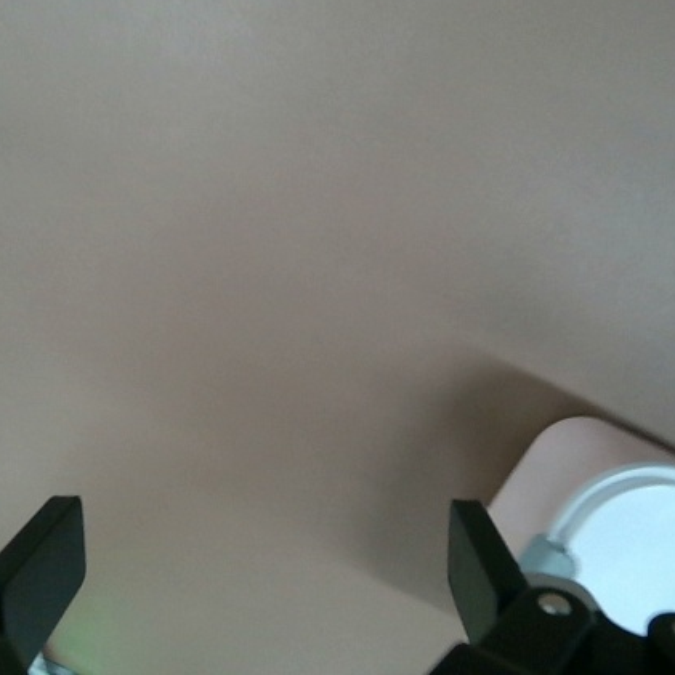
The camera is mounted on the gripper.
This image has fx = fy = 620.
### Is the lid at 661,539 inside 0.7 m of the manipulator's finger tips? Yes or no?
yes

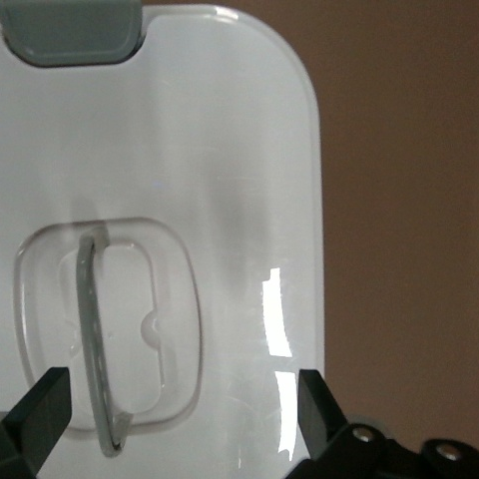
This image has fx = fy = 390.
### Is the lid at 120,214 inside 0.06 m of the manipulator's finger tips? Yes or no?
no

